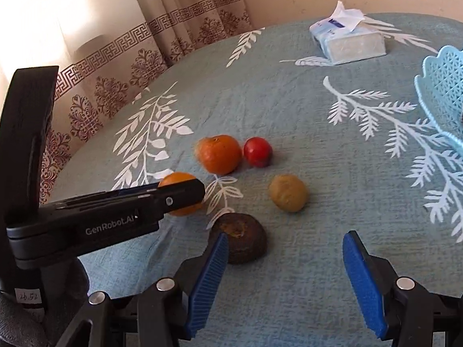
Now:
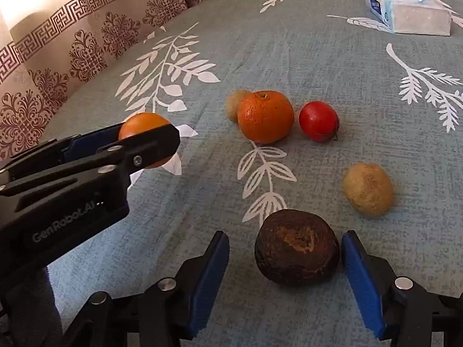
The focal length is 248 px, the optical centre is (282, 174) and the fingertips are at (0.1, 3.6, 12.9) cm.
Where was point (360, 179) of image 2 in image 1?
[276, 185]
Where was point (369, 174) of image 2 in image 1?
[282, 180]
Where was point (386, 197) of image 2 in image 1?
[298, 195]
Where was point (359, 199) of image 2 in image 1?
[277, 199]
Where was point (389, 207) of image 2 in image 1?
[306, 204]
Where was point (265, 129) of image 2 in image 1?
[218, 163]
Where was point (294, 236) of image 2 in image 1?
[231, 227]
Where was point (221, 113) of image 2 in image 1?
[193, 157]
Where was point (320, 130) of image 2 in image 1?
[258, 158]
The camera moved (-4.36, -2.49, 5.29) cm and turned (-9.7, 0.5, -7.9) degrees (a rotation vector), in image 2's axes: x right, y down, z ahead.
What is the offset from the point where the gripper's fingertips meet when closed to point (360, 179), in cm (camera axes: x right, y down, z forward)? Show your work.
Match in image 1: (276, 185)
Lens distortion: small
Corrected for the turn = (276, 185) rotated by (9.7, -0.5, 7.9) degrees = (275, 142)
Parallax in x = 275 - 360 = -85 px
Pixels from centre = 275 - 282 = -7 px
Depth = (focal length * move right - pixels from centre * move ahead) / parallax = (248 * (-4.36) - (-7) * 5.29) / (-85) = (-1081.28 - (-37.03)) / (-85) = -1044.25 / (-85) = 12.3 cm
Right of the camera ~ 4.0 cm
Down from the camera ~ 0.2 cm
From the fingertips = (right, down, depth) - fingertips = (4.0, 0.2, 12.3) - (0.1, 3.6, 12.9) = (3.9, -3.4, -0.6) cm
Between the fingers? no
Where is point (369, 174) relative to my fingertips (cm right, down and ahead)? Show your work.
Match in image 1: (282, 180)
Lens distortion: small
Corrected for the turn = (282, 180) rotated by (9.7, -0.5, 7.9) degrees = (282, 138)
Parallax in x = 282 - 369 = -87 px
Pixels from centre = 282 - 282 = 0 px
Depth = (focal length * move right - pixels from centre * move ahead) / parallax = (248 * (-4.36) - 0 * 5.29) / (-87) = (-1081.28 - 0) / (-87) = -1081.28 / (-87) = 12.4 cm
Right of the camera ~ 4.5 cm
Down from the camera ~ 0.0 cm
From the fingertips = (right, down, depth) - fingertips = (4.5, 0.0, 12.4) - (0.1, 3.6, 12.9) = (4.4, -3.6, -0.5) cm
Between the fingers? no
